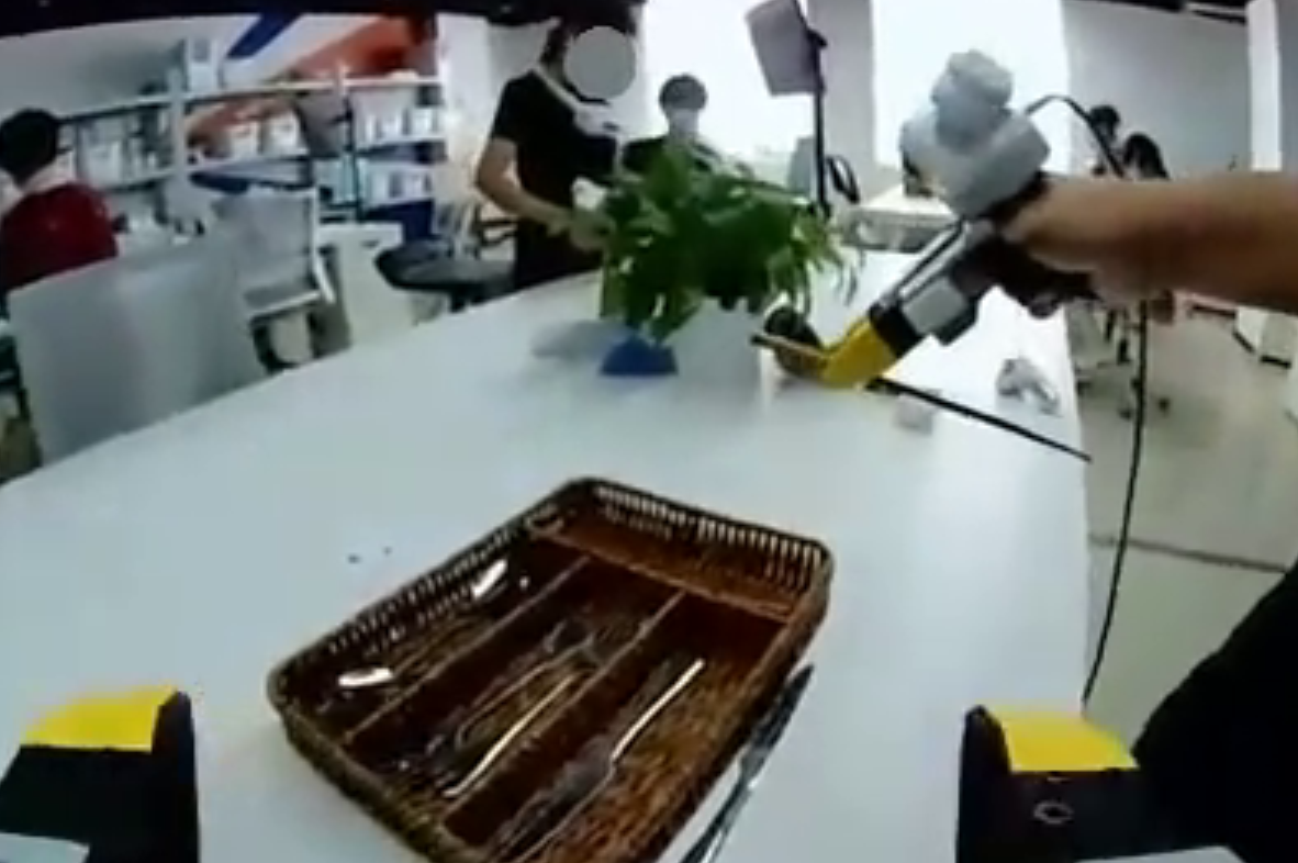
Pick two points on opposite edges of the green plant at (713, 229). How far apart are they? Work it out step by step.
Physical size ≈ 28.8 cm
Opposite edges: (605, 253), (811, 209)
Apparent size = √((811 - 605)² + (253 - 209)²) = 211 px
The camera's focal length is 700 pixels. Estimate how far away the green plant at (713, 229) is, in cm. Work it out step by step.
Depth = focal length × physical size / apparent size = 700 × 28.8 / 211 = 95.5 cm
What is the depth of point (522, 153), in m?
1.618
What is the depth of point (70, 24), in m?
3.608
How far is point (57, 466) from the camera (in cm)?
79.0
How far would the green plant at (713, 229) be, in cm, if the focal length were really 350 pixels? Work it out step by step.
Depth = focal length × physical size / apparent size = 350 × 28.8 / 211 = 47.8 cm
